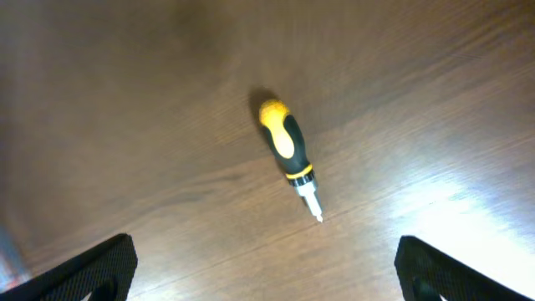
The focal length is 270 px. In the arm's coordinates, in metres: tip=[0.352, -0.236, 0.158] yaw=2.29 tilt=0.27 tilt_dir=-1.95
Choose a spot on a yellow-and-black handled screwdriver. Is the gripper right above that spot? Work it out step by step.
Yellow-and-black handled screwdriver: pixel (277, 120)
Going straight down, the gripper lands at: (286, 161)
Gap right in the image ≈ -0.008 m
Gap up in the image ≈ 0.033 m
Image right, in the arm's axes = (cos(yaw), sin(yaw)) = (cos(2.29), sin(2.29)) = (-0.659, 0.752)
Image up, in the arm's axes = (-sin(yaw), cos(yaw)) = (-0.752, -0.659)
Move = gap right × image right + gap up × image up = -0.008 × (-0.659, 0.752) + 0.033 × (-0.752, -0.659) = (-0.020, -0.028) m
Target = tip + move = (0.352, -0.236) + (-0.020, -0.028) = (0.332, -0.264) m
Distance to move = √((-0.020)² + (-0.028)²) = 0.034 m
Lined up (within 0.02 m)? 0.034 ≥ 0.02, so no
